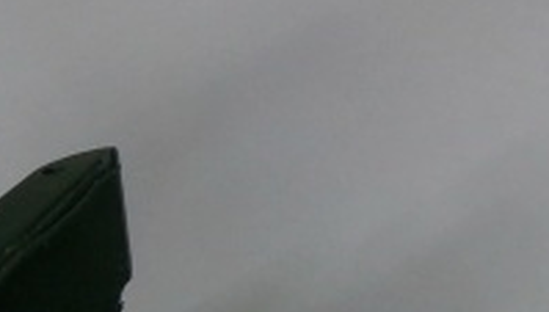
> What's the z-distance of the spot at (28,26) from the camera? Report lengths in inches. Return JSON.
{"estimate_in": 7.2}
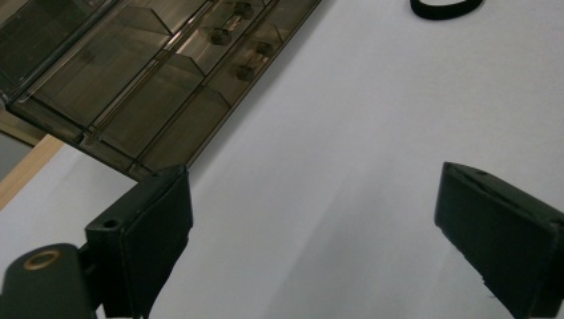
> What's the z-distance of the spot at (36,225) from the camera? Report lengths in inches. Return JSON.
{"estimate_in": 9.8}
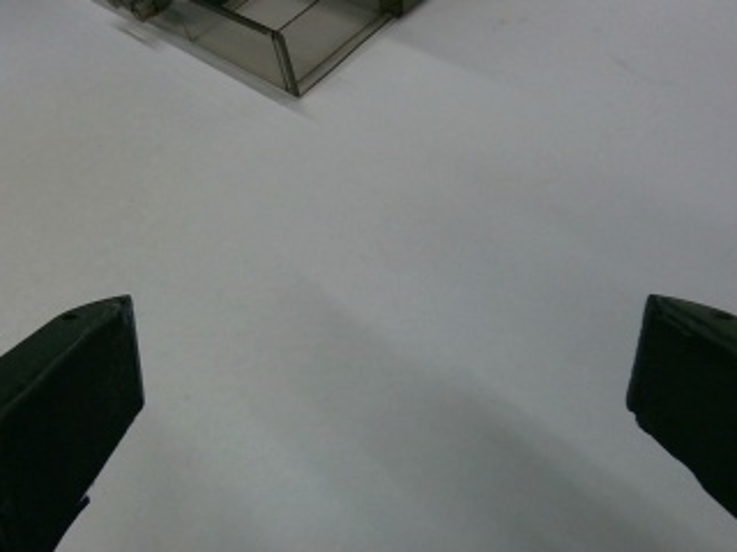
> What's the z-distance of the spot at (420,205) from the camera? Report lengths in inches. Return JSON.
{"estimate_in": 7.1}
